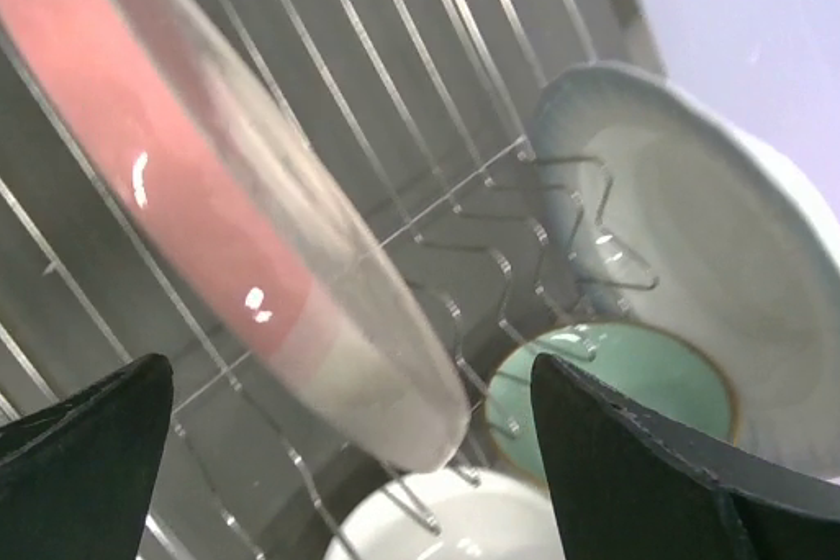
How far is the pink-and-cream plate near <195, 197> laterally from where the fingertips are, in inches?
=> left 1.0 inches
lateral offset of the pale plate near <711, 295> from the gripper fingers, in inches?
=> right 6.6 inches
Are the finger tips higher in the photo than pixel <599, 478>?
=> yes
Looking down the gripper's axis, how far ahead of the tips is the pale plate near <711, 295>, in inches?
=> around 4.3 inches
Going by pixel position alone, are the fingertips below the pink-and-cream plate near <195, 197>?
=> yes
